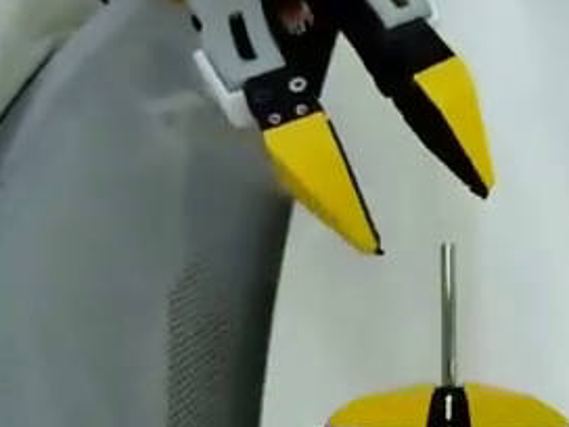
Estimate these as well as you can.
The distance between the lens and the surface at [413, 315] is 20.1 cm.
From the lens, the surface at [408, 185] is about 24.7 cm away.
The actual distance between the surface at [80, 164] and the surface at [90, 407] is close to 12.9 cm.
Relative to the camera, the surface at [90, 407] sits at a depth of 20.6 cm.
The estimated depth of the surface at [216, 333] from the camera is 25.7 cm.
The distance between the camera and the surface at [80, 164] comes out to 23.6 cm.
